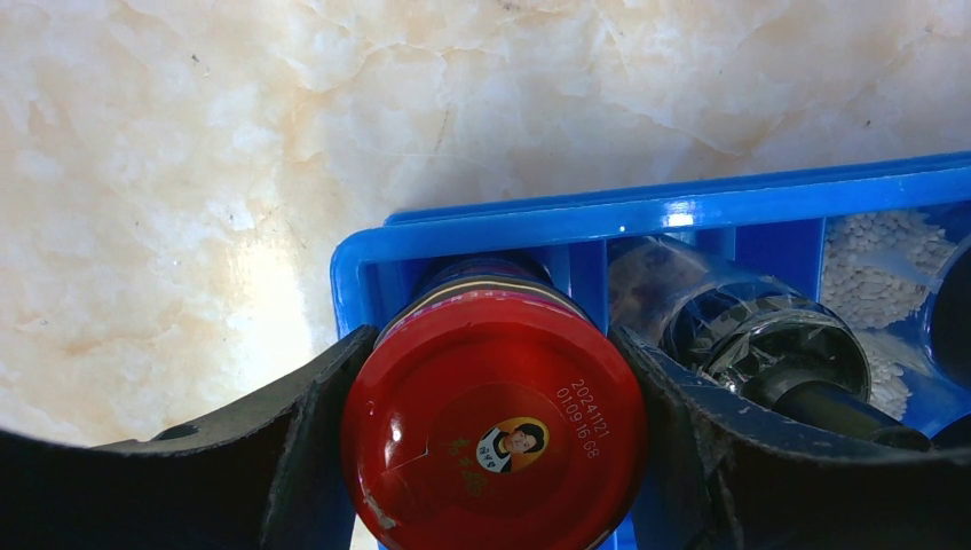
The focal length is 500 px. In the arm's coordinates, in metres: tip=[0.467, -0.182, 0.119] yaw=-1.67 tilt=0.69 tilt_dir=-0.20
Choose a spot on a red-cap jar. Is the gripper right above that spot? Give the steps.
Red-cap jar: pixel (494, 424)
Spot straight below the gripper: (493, 339)
Offset right in the picture: about -0.004 m
Offset up in the picture: about -0.003 m
Picture right, in the arm's axes = (cos(yaw), sin(yaw)) = (cos(-1.67), sin(-1.67)) = (-0.099, -0.995)
Picture up, in the arm's axes = (-sin(yaw), cos(yaw)) = (0.995, -0.099)
Move = offset right * picture right + offset up * picture up = -0.004 * (-0.099, -0.995) + (-0.003) * (0.995, -0.099) = (-0.003, 0.004) m
Goal = tip + move = (0.467, -0.182) + (-0.003, 0.004) = (0.464, -0.178) m
Distance to move = sqrt((-0.003)^2 + 0.004^2) = 0.005 m
Lined up (within 0.02 m)? 0.005 < 0.02, so yes
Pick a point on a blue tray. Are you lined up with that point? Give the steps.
Blue tray: pixel (754, 217)
Spot straight below the gripper: (493, 339)
Offset right in the picture: about 0.082 m
Offset up in the picture: about 0.036 m
Picture right, in the arm's axes = (cos(yaw), sin(yaw)) = (cos(-1.67), sin(-1.67)) = (-0.099, -0.995)
Picture up, in the arm's axes = (-sin(yaw), cos(yaw)) = (0.995, -0.099)
Move = offset right * picture right + offset up * picture up = 0.082 * (-0.099, -0.995) + 0.036 * (0.995, -0.099) = (0.028, -0.085) m
Goal = tip + move = (0.467, -0.182) + (0.028, -0.085) = (0.495, -0.267) m
Distance to move = sqrt(0.028^2 + (-0.085)^2) = 0.089 m
Lined up (within 0.02 m)? 0.089 >= 0.02, so no
